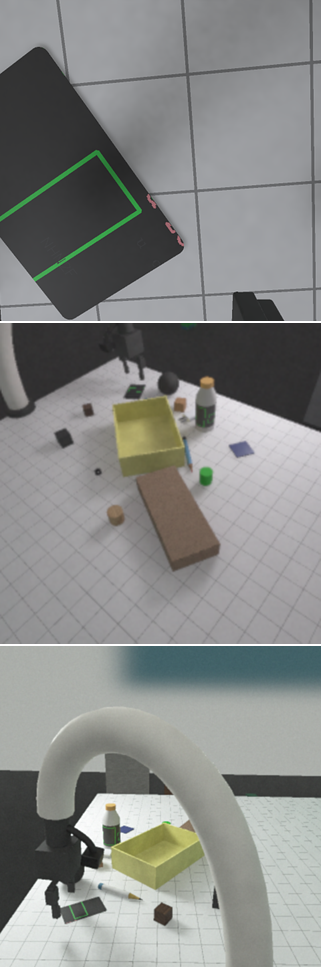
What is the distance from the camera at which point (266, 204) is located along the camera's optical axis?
5.51 inches

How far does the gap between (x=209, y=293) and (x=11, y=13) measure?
0.388 feet

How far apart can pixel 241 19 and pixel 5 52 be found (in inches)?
3.05

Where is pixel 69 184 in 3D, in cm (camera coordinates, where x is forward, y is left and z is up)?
(13.9, 3.2, -0.8)

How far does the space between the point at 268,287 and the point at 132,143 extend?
0.072 metres

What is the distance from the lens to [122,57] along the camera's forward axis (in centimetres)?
13.1

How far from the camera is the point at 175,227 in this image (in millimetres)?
142

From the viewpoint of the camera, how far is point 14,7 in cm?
12.8

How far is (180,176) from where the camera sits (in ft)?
0.455

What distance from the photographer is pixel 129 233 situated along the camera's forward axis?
14.2 centimetres

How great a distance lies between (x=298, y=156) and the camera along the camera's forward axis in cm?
13.6

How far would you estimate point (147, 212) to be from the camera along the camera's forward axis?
0.141m

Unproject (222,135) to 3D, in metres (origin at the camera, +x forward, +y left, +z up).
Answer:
(0.135, -0.021, 0.008)

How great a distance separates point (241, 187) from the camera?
139 mm

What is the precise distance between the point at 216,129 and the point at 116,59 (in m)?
0.040

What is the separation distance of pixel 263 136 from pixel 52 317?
0.334 ft

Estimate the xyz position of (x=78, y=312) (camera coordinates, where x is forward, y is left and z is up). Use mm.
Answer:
(149, 31, -57)

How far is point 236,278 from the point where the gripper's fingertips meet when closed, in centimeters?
5.1
